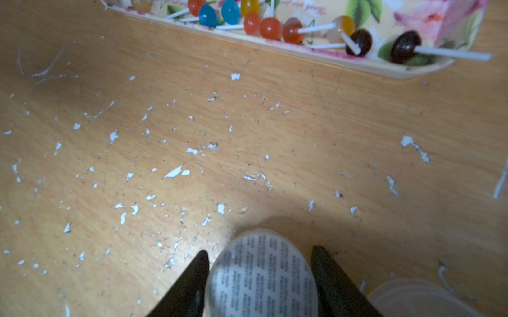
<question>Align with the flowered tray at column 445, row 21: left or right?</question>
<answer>right</answer>
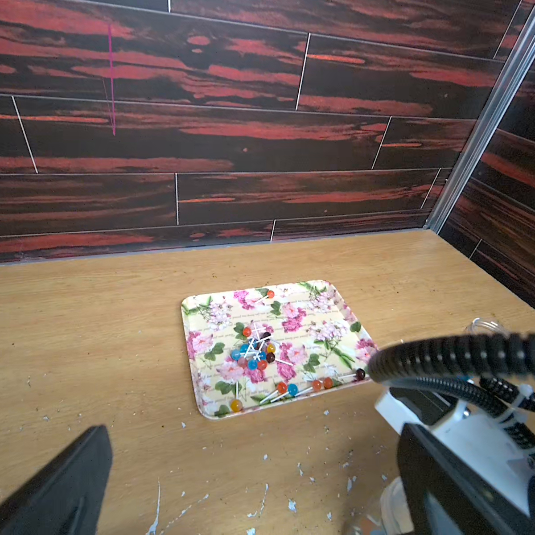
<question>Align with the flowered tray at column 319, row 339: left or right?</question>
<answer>right</answer>
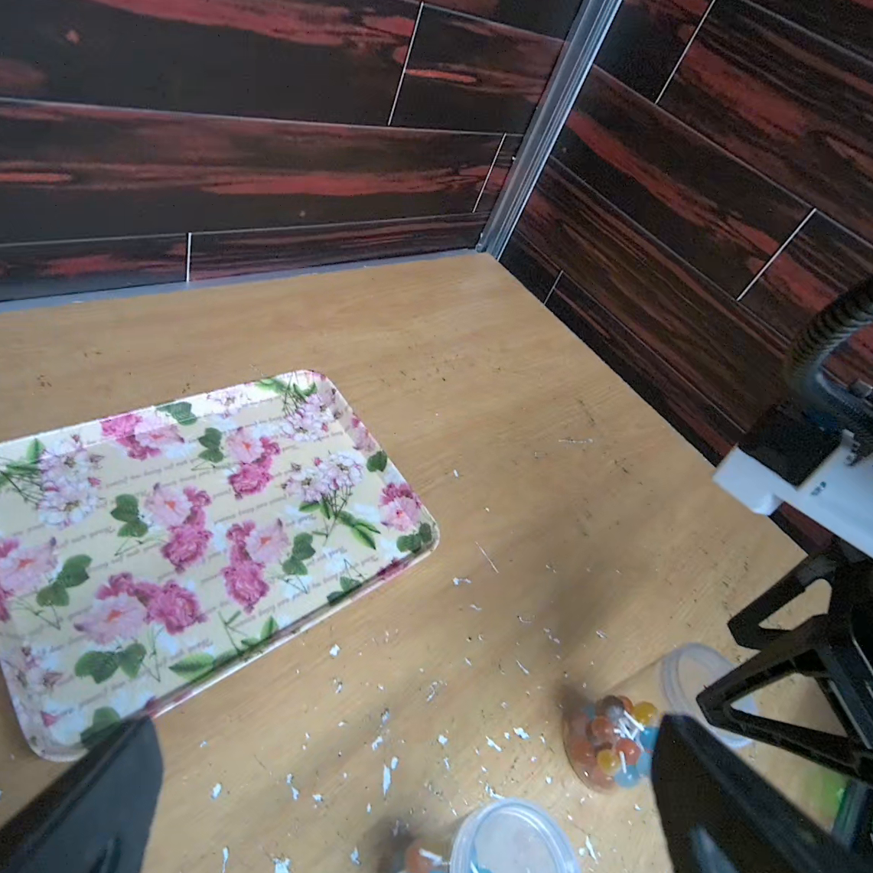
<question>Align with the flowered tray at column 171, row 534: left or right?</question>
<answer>left</answer>
